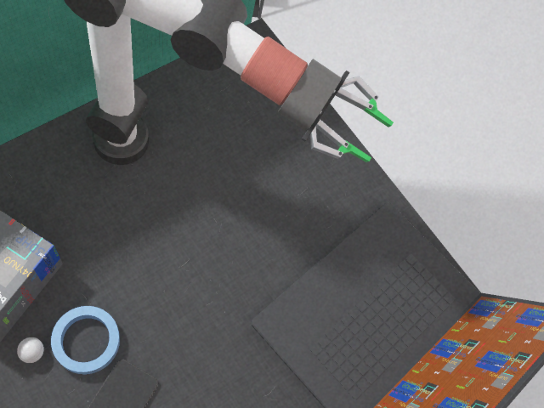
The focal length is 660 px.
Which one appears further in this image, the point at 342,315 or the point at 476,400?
the point at 342,315

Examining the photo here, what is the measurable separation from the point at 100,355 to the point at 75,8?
53.5 cm

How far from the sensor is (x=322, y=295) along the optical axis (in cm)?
114.3

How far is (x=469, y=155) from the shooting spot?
7.630 feet

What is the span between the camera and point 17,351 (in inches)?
40.01

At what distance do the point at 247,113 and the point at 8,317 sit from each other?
1.876 feet

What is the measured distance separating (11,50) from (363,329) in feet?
2.443

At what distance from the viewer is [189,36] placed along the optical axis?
2.759 feet

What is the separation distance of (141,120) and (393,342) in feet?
1.962

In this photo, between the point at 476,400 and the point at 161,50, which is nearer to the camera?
the point at 476,400

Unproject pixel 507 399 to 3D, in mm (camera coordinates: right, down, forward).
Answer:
(330, 274, 925)

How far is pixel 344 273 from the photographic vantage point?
3.824ft

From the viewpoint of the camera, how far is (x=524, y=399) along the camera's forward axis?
2.015 meters

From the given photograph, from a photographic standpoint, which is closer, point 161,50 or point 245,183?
point 245,183

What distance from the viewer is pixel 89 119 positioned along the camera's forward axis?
108.3 cm

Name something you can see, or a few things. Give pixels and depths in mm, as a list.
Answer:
- ball [30, 349]: 1009 mm

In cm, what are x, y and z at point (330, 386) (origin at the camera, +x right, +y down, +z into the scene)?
(9.6, 30.1, 108.5)

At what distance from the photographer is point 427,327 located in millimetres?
1150
